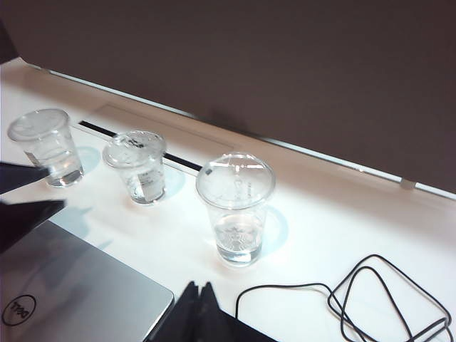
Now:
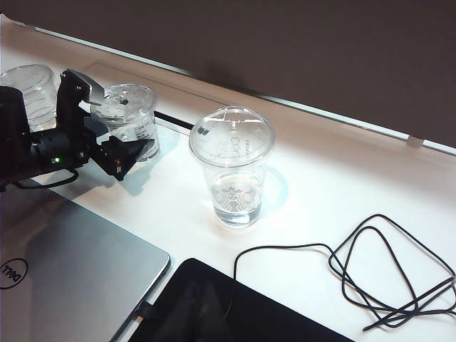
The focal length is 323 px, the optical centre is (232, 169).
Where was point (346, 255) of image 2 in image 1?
[344, 295]
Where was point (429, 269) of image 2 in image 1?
[424, 309]
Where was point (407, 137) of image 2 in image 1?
[400, 179]
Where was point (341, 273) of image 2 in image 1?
[340, 313]
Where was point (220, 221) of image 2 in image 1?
[222, 260]
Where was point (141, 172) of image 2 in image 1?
[149, 213]
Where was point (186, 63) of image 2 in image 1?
[192, 108]
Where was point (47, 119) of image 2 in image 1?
[59, 158]
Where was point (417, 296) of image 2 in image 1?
[413, 335]
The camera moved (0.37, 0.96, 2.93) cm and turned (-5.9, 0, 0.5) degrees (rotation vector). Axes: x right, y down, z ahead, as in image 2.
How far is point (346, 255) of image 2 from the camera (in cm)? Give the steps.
Match in image 1: (344, 295)
Lens distortion: small
Corrected for the turn = (344, 295) rotated by (5.9, 0, -0.5) degrees = (341, 257)
Shift in x = 341 - 346 = -5 px, too small to triangulate
Estimated depth ≈ 40.8 cm
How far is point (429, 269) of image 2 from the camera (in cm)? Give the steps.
Match in image 1: (424, 309)
Lens distortion: small
Corrected for the turn = (424, 309) rotated by (5.9, 0, -0.5) degrees = (418, 269)
Shift in x = 418 - 429 = -11 px
Pixels from centre = 418 - 232 = 186 px
Depth = (focal length · move right - pixels from centre · move ahead) / shift = (323 · 0.37 - 186 · 2.93) / (-11) = (119.51 - 544.98) / (-11) = -425.47 / (-11) = 38.7 cm
